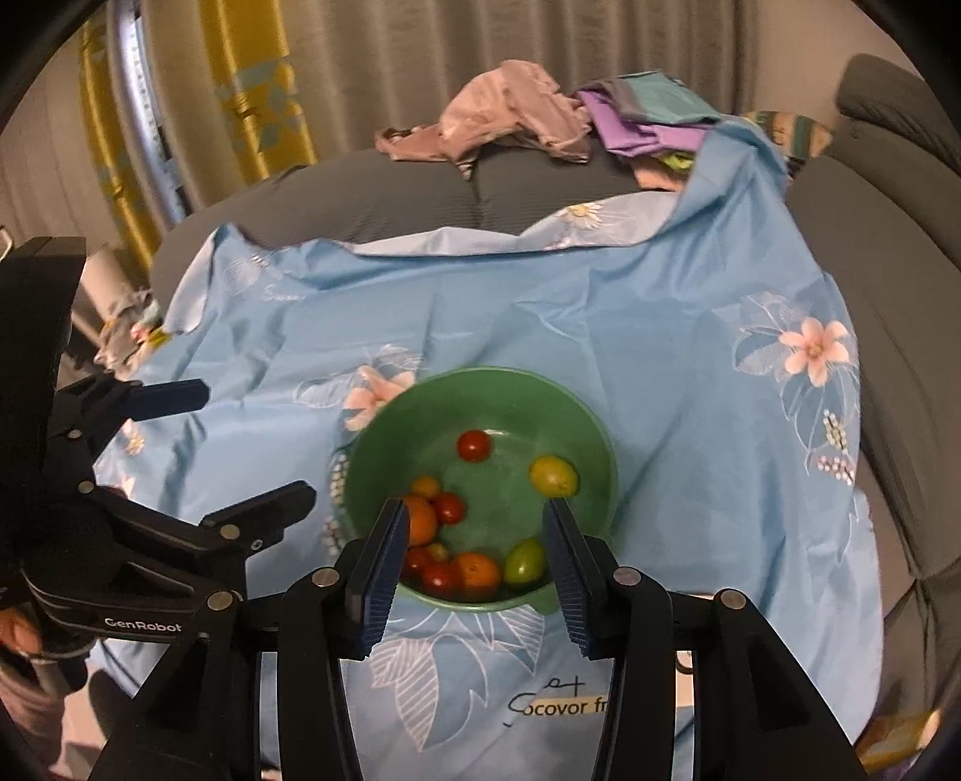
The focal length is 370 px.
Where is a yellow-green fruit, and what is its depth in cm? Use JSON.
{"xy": [552, 474], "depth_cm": 30.9}
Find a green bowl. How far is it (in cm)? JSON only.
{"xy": [480, 373], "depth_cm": 32.7}
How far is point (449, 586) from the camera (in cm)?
23.5
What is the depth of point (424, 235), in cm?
55.6
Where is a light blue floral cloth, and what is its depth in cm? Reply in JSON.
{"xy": [660, 360], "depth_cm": 42.8}
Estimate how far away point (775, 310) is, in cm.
39.4
